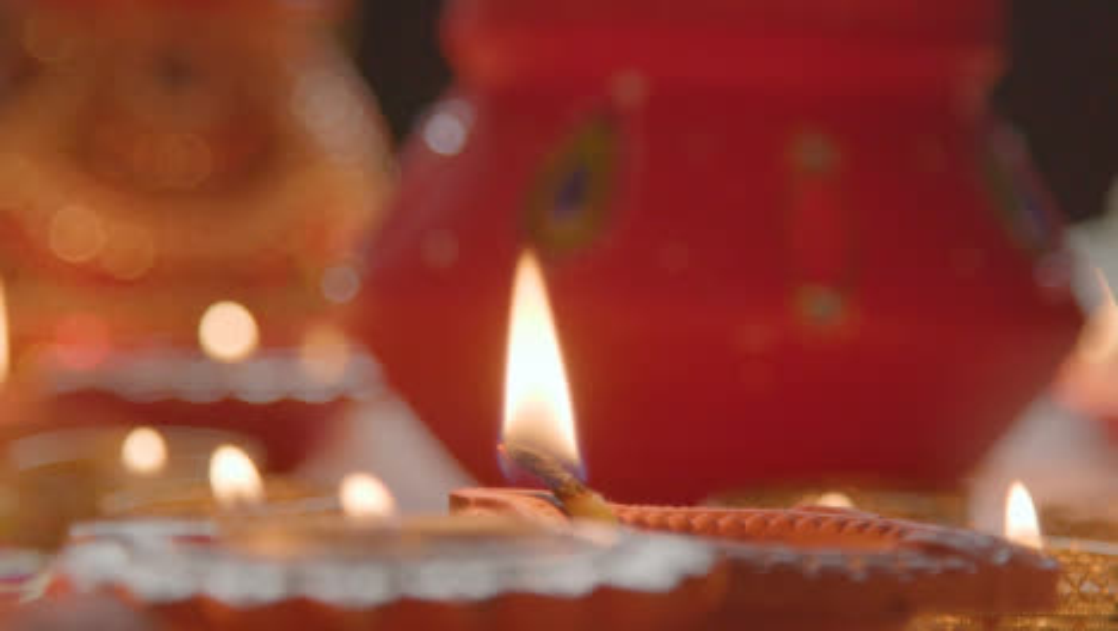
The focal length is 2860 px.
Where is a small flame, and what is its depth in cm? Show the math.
Location: (536, 371)
Endpoints: (524, 254), (545, 450)
Size in pixels = sqrt((545 - 524)^2 + (450 - 254)^2) = 197 px
Actual size: about 2.4 cm
Distance from the camera = focal length * actual size / size in pixels = 2860 * 2.4 / 197 = 34.8 cm
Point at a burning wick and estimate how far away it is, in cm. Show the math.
Location: (560, 484)
Endpoints: (505, 443), (615, 522)
Size in pixels = sqrt((615 - 505)^2 + (522 - 443)^2) = 135 px
Actual size: about 1.4 cm
Distance from the camera = focal length * actual size / size in pixels = 2860 * 1.4 / 135 = 29.7 cm
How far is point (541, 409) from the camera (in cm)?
33.6
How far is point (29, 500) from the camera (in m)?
0.441
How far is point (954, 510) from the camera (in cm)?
39.5
